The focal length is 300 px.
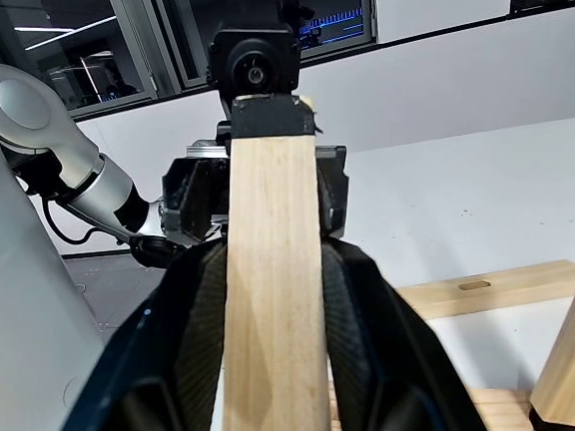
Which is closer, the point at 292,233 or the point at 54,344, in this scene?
the point at 292,233

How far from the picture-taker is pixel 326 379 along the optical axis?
7.9 centimetres

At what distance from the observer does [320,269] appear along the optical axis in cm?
8.7

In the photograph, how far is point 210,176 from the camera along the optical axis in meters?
0.14

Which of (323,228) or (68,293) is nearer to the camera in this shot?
(323,228)

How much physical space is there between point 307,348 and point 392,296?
0.095 feet

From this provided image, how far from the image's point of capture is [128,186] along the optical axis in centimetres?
35.2

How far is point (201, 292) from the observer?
0.222 feet

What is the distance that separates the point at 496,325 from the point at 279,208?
11.92 inches

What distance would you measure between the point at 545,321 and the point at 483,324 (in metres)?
0.05

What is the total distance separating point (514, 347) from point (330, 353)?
11.00 inches

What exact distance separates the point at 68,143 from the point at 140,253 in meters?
0.14

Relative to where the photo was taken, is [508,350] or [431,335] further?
[508,350]

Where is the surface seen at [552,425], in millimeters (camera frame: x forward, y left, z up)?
(188, -170, -135)

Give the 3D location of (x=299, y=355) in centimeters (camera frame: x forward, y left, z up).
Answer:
(8.0, -0.3, -3.8)

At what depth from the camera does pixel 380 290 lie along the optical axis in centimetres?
6.7

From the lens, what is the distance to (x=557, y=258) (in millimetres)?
349

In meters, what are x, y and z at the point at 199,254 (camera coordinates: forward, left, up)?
(0.079, 0.023, -0.010)

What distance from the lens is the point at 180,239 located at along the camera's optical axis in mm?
115

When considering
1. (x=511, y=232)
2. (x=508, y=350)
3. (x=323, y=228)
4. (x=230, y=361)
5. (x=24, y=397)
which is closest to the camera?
(x=230, y=361)

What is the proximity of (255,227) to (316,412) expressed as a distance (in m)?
0.05

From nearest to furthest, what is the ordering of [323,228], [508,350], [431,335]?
[431,335]
[323,228]
[508,350]

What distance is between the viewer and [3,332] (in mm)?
177
